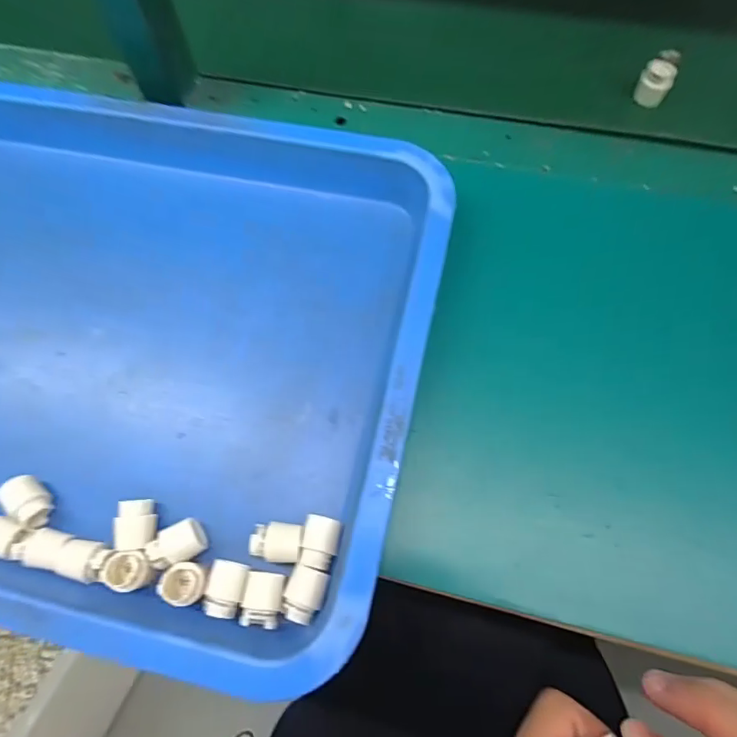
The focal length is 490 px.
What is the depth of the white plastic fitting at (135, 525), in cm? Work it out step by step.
Edges: (135, 499), (135, 550)
Real size ≈ 2.9 cm
Size in pixels = 550 − 499 = 51 px
Distance = focal length × real size ÷ size in pixels = 490 × 2.9 ÷ 51 = 27.9 cm
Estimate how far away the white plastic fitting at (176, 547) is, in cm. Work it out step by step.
Edges: (148, 559), (204, 531)
Real size ≈ 3.5 cm
Size in pixels = √((204 − 148)² + (559 − 531)²) = 63 px
Distance = focal length × real size ÷ size in pixels = 490 × 3.5 ÷ 63 = 27.2 cm
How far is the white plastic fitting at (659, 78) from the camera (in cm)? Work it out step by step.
Edges: (670, 49), (644, 107)
Real size ≈ 5.1 cm
Size in pixels = √((670 − 644)² + (107 − 49)²) = 64 px
Distance = focal length × real size ÷ size in pixels = 490 × 5.1 ÷ 64 = 39.0 cm
